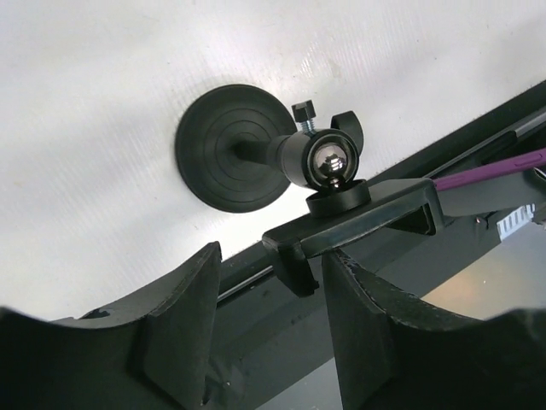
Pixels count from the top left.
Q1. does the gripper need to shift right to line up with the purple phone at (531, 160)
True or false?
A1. true

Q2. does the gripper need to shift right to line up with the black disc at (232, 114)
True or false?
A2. false

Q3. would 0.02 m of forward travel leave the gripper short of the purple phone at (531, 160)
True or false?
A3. true

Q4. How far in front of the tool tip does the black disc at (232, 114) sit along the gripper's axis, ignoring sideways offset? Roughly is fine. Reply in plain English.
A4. Approx. 0.16 m.

